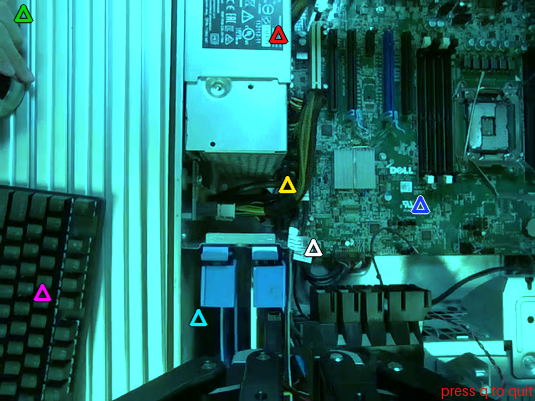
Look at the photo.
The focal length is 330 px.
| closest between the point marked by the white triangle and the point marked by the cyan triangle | the point marked by the cyan triangle |
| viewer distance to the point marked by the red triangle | 20.3 centimeters |
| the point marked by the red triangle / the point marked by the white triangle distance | 21.1 centimeters |
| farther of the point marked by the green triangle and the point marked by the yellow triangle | the point marked by the green triangle |
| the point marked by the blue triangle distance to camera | 35.3 centimeters |
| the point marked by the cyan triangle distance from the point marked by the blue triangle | 25.9 centimeters |
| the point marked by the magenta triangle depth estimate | 32.0 centimeters |
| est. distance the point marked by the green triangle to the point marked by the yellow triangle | 35.3 centimeters |
